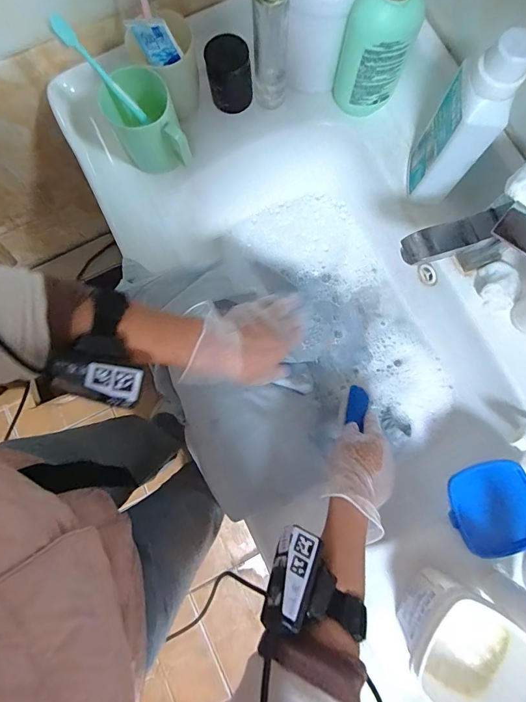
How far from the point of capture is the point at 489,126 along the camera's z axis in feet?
1.133

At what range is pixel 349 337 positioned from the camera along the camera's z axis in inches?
22.36

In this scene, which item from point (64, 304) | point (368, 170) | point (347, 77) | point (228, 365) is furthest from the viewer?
point (368, 170)

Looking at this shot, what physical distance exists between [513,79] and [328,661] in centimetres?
48.3

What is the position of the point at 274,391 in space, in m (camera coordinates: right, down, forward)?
(0.016, 0.050, 0.512)

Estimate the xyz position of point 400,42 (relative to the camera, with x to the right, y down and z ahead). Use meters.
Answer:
(0.150, -0.335, 0.394)

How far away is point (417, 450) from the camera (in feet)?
1.783

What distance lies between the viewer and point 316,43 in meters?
0.431

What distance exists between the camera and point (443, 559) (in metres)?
0.451

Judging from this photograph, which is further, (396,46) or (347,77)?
(347,77)

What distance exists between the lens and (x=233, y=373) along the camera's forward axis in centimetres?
37.9

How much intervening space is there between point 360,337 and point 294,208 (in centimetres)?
22.8

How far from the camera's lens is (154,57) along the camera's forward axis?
39.7 centimetres

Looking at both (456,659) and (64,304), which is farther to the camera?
(456,659)

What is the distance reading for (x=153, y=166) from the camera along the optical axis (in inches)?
19.56

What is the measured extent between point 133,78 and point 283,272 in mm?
308

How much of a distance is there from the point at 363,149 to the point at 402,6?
0.644ft

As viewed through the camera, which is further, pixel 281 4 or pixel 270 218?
pixel 270 218

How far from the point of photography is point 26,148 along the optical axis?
593mm

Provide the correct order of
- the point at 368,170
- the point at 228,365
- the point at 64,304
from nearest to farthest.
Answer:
the point at 64,304
the point at 228,365
the point at 368,170

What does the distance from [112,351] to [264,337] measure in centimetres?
15.3

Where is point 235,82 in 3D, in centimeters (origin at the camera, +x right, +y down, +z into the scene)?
(-3.5, -34.3, 46.9)

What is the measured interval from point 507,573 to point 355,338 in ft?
1.041
